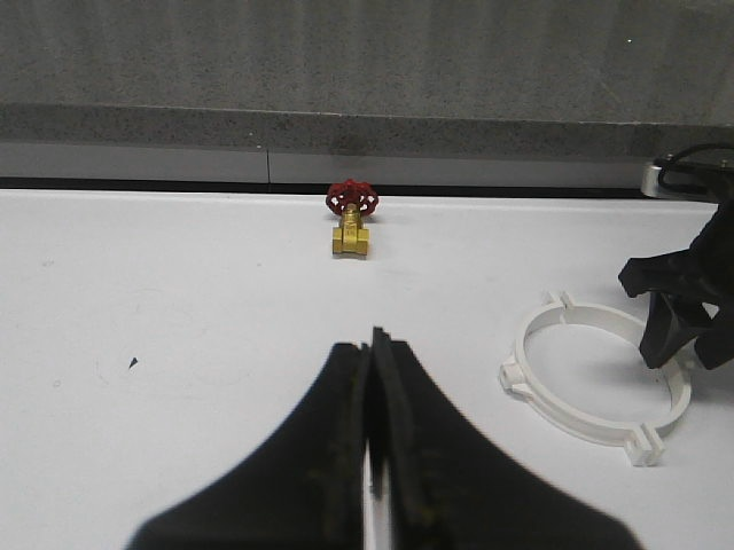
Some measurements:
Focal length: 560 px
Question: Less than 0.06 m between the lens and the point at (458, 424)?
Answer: No.

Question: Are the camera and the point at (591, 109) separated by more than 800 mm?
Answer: No.

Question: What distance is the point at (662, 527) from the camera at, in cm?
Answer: 34.8 cm.

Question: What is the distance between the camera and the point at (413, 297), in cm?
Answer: 49.8 cm.

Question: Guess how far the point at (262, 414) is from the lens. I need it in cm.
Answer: 39.6 cm.

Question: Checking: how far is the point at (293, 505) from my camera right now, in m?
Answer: 0.065 m.

